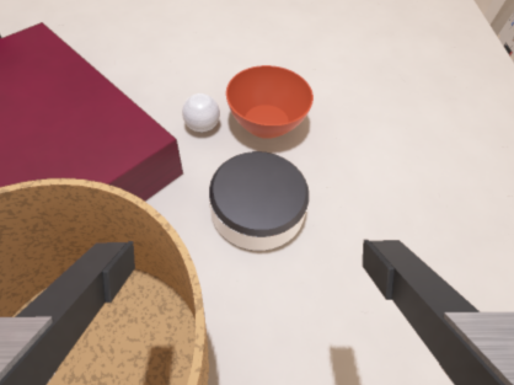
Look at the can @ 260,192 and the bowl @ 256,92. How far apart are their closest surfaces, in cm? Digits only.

2.2

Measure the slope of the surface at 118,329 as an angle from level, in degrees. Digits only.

0

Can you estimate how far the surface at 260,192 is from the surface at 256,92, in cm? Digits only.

14.1

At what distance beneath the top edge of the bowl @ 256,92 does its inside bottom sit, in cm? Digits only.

3.8

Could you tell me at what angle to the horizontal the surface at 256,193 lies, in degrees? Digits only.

0

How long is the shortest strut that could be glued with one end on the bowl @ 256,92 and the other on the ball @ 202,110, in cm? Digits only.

1.2

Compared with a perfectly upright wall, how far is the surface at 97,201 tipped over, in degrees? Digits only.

2

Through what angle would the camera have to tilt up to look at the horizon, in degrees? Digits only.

57

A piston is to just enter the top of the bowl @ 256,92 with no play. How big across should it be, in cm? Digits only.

8.3

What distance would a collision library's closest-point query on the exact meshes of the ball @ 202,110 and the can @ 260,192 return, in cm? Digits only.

5.4

